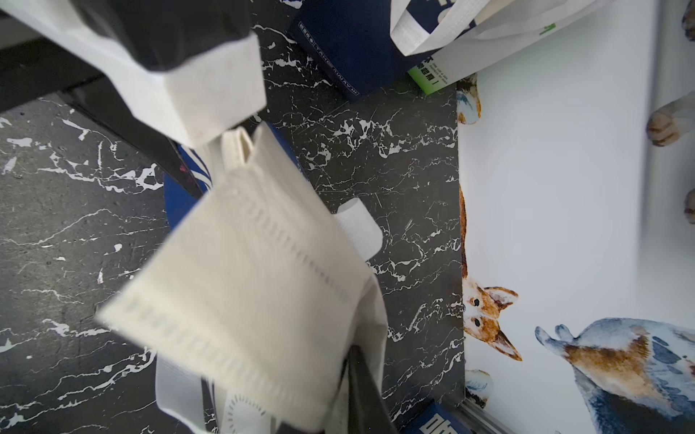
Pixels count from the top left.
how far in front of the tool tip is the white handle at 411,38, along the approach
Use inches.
About 7.6 inches.
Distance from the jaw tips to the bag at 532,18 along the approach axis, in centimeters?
About 26.6 centimeters.
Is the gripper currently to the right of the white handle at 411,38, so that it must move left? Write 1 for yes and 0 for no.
0
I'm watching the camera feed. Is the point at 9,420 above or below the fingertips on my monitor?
Below.
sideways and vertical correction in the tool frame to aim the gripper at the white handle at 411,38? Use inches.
Right: 2.4 inches and up: 4.9 inches.
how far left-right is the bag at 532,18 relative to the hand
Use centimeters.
Right: 20.9 centimeters.
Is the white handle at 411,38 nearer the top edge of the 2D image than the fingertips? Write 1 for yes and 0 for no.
1.
